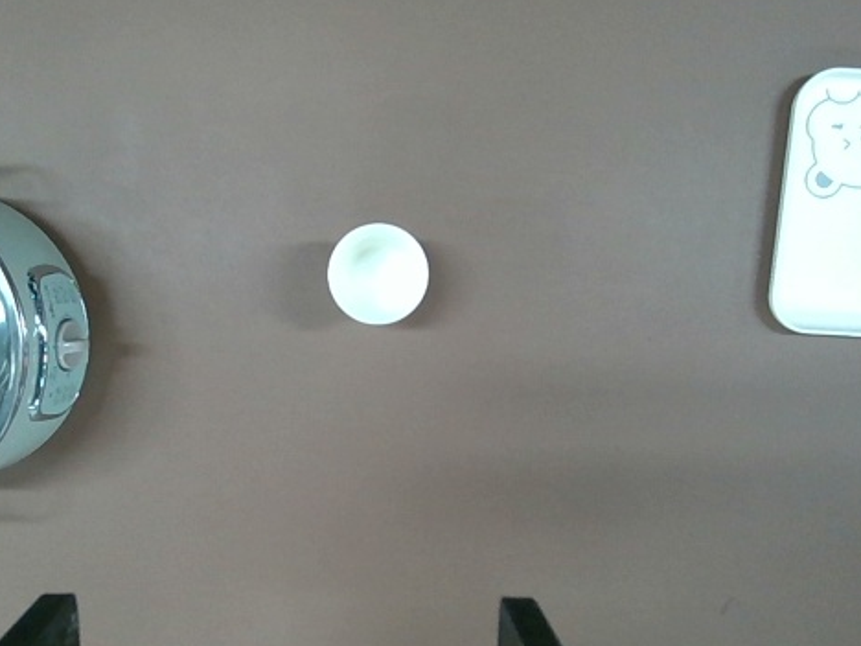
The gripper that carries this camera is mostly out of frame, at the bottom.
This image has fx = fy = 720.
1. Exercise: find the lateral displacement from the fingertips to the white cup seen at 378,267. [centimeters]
Roughly 4 cm right.
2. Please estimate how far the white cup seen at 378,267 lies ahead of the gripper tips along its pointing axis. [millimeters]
Still 393 mm.
